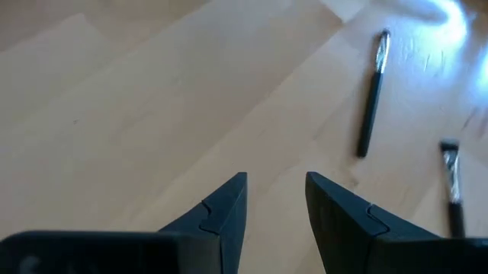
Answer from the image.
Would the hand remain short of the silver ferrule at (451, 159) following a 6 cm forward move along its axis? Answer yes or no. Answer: yes
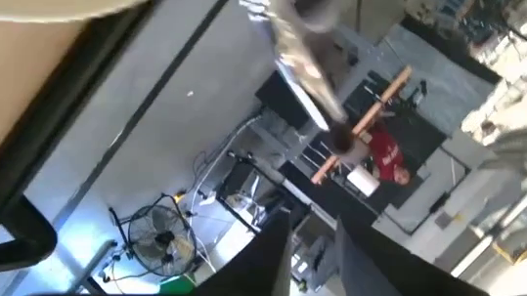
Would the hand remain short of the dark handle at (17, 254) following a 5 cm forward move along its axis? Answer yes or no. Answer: yes
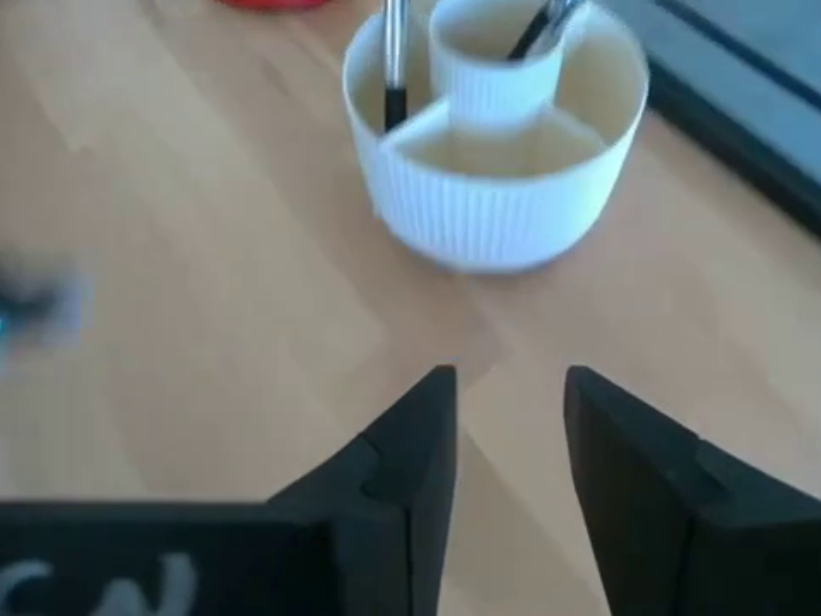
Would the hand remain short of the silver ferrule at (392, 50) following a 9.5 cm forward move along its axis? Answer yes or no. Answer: yes
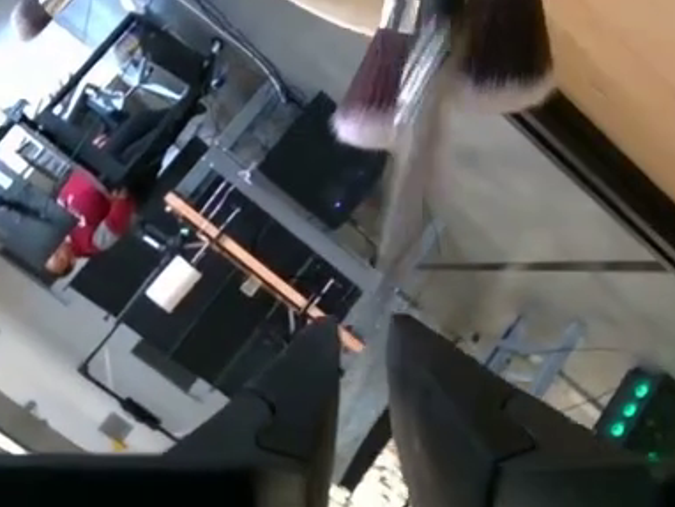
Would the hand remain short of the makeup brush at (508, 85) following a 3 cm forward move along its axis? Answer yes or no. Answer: no
